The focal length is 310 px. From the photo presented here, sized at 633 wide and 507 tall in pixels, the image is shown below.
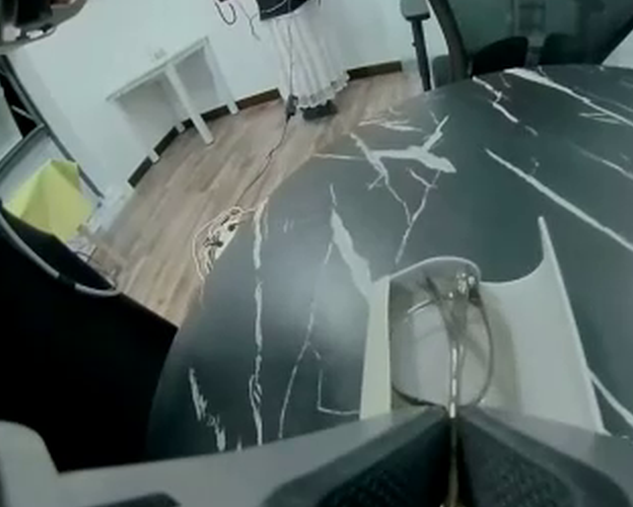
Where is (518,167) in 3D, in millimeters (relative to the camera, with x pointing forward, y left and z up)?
(196, -150, 70)

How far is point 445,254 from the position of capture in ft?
0.583

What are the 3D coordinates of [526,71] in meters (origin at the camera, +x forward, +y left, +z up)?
(0.289, -0.243, 0.240)

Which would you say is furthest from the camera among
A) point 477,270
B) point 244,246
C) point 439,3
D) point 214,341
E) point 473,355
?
point 439,3

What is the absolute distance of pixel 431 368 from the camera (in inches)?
5.53

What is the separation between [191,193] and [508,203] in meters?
2.128

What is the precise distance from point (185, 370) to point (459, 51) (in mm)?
742

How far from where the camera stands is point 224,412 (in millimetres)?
181

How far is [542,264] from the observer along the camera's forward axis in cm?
14.1

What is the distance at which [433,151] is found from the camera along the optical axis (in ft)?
0.815

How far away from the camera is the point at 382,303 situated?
156 mm

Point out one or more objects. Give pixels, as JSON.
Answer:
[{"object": "open white case", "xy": [567, 331]}, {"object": "glasses", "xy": [451, 317]}]

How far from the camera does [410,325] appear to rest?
15.7 cm

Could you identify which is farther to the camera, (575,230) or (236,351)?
(236,351)

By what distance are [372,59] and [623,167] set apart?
245.2 cm

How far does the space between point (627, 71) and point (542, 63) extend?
39.3 cm

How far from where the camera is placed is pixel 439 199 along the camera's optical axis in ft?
0.684

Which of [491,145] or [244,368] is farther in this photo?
[491,145]
